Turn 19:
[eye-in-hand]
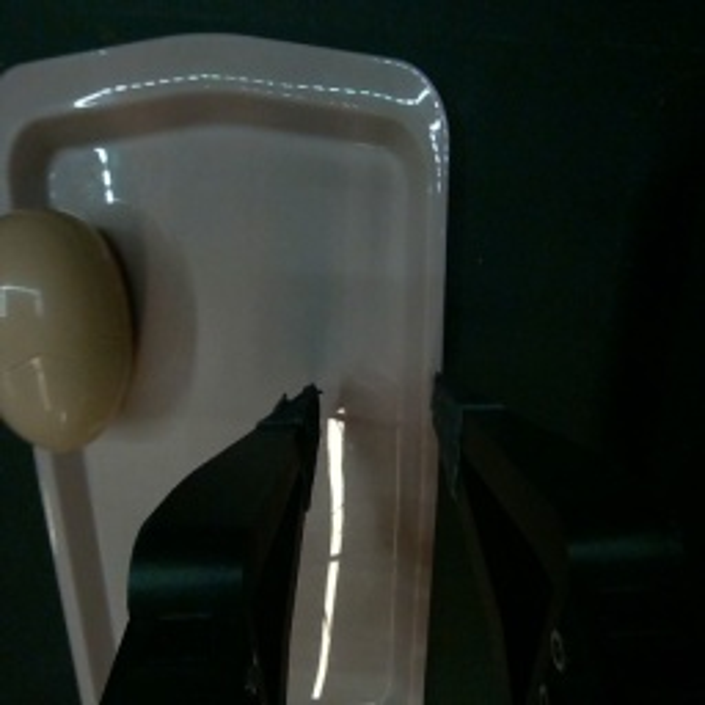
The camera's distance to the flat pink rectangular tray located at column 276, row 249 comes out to 14.8cm.
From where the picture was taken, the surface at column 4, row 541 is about 18.7cm away.
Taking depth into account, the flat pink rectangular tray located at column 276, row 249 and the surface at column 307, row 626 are 11.7cm apart.
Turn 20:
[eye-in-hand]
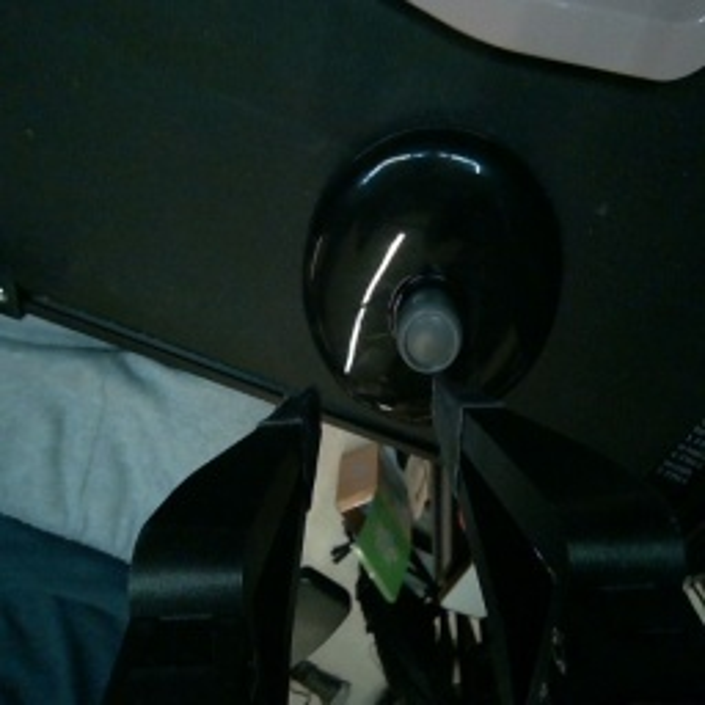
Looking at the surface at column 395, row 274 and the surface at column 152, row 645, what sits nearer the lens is the surface at column 152, row 645.
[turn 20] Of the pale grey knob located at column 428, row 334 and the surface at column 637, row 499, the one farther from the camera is the pale grey knob located at column 428, row 334.
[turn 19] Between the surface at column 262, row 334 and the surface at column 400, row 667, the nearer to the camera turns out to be the surface at column 262, row 334.
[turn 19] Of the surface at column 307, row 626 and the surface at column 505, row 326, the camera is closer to the surface at column 505, row 326.
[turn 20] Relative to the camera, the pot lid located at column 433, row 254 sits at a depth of 18.4cm.
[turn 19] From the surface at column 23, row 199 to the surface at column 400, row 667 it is 19.5cm.
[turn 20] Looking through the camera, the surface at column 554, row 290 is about 19.1cm away.
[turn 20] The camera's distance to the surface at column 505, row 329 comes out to 19.9cm.
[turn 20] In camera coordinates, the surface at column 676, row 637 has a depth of 6.6cm.
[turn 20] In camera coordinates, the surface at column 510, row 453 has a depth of 9.3cm.
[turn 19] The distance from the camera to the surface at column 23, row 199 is 14.8cm.
